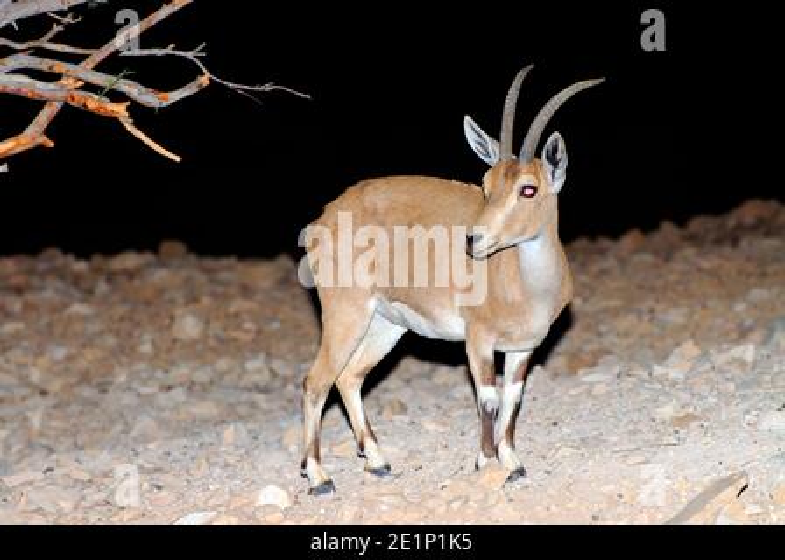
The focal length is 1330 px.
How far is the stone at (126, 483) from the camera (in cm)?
800.8
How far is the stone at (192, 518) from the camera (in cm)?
746.1
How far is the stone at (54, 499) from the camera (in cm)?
810.2
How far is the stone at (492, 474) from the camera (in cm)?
748.0
